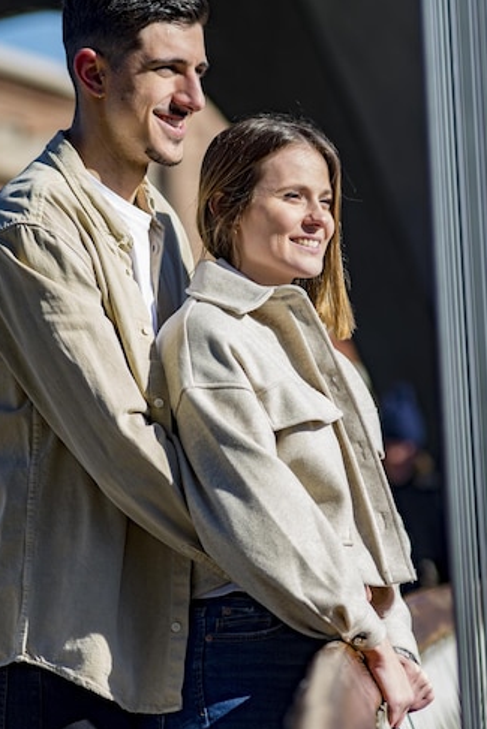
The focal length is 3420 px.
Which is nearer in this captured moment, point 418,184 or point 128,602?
point 128,602

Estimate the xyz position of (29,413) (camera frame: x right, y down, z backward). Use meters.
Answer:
(-0.30, 0.07, -4.81)

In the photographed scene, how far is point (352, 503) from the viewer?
4780 millimetres

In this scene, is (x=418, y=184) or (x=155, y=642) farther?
(x=418, y=184)

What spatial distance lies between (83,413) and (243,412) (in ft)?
0.72

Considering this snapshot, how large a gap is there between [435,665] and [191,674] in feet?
4.23

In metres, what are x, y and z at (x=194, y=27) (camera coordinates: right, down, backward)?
(-0.07, -0.50, -5.03)

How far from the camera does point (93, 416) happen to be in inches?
181

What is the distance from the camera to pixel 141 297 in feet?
16.3

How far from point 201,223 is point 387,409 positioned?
11.8 m

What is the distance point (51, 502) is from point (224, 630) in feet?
1.03

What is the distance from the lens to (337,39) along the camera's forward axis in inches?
672

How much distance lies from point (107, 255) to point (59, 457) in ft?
0.99

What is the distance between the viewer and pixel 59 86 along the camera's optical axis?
133 feet

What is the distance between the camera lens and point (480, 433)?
13.1ft

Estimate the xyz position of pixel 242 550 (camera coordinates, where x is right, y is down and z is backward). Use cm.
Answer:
(0, 24, -448)

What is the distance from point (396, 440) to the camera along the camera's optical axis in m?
16.1

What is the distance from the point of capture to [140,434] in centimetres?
459

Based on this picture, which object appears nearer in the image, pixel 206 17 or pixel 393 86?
pixel 206 17

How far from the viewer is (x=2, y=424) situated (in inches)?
190

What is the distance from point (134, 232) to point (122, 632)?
27.3 inches
